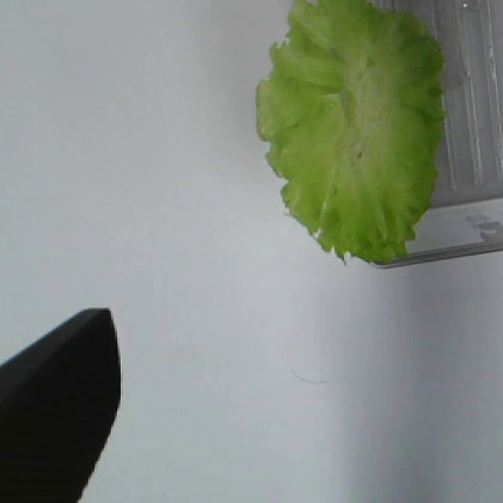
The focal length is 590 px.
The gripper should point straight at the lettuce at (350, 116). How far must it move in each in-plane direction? right by 12 mm, then up by 20 mm
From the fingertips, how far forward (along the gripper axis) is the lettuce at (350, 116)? 120 mm
